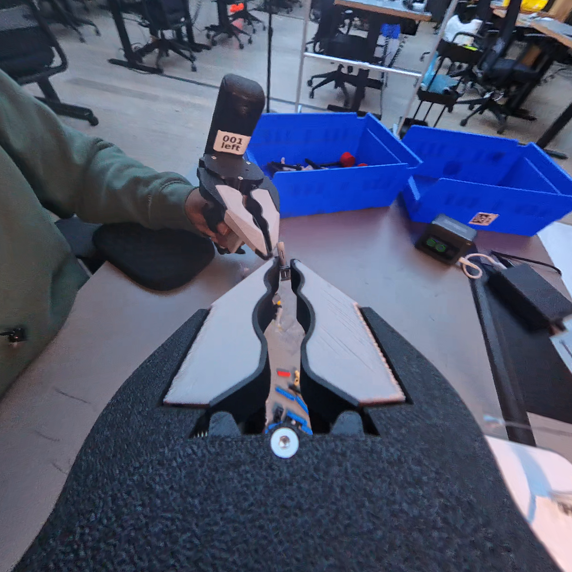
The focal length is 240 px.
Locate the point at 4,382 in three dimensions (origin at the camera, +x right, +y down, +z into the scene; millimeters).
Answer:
(-294, 102, 256)

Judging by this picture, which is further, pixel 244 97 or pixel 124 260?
pixel 124 260

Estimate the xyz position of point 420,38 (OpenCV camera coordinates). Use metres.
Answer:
(2.563, -4.725, 4.658)

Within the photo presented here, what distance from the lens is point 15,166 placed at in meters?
0.265

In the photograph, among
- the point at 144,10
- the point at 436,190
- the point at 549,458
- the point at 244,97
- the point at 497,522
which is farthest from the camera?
the point at 144,10

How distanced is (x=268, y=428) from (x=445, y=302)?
12.99 inches

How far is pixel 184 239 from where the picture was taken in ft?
1.283

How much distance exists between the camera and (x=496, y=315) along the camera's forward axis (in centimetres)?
38.6

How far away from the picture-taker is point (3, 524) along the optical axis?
0.208 metres

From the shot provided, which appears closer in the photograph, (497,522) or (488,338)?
(497,522)

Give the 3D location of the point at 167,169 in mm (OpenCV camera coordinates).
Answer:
(-839, -826, 1736)

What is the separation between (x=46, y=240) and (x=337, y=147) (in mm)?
573

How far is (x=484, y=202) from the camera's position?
0.447 m

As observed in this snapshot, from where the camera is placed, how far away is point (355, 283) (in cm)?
39.6

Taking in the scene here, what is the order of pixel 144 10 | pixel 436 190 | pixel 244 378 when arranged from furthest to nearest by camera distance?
pixel 144 10
pixel 436 190
pixel 244 378

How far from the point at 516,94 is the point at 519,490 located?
4241 mm

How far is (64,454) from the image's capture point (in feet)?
0.781

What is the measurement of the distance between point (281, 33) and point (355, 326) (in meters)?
5.774

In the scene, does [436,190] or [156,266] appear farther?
[436,190]

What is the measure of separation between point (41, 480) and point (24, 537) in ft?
0.125

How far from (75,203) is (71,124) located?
7.749ft

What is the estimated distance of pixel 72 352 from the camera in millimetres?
293

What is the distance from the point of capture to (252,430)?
0.867 ft
